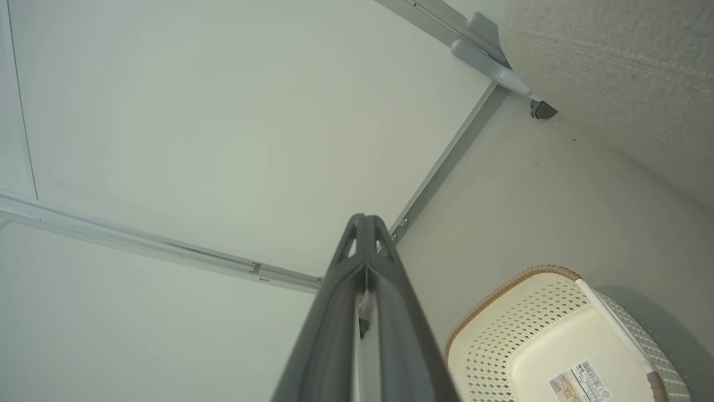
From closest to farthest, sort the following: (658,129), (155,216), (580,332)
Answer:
(658,129) → (580,332) → (155,216)

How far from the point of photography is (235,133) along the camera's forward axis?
79.0 centimetres

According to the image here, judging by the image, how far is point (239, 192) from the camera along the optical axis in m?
0.90

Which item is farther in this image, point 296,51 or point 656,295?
point 296,51

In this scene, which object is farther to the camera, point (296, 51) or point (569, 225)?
point (296, 51)

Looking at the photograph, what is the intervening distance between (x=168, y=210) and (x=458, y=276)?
949 millimetres

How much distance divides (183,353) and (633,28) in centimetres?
100.4

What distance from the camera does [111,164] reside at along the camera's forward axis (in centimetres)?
81.0

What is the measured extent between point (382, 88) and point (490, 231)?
47.6 centimetres

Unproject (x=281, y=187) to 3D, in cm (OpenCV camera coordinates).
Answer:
(-24.8, -4.2, 90.0)

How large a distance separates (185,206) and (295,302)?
50.2cm

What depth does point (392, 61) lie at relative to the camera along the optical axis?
0.72 meters

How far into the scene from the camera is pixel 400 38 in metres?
0.69

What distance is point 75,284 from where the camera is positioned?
2.373 ft

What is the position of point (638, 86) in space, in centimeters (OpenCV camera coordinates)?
(21.4, -8.6, 19.6)

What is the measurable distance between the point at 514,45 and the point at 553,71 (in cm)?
8.6

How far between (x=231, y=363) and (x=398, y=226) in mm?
731

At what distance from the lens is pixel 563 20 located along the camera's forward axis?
0.845ft

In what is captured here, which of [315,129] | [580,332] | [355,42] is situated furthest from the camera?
[315,129]

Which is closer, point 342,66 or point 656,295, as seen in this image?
point 656,295

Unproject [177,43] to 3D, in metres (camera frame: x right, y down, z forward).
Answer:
(-0.442, -0.386, 0.653)

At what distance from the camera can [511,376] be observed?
50.0 centimetres

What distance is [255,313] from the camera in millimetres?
880
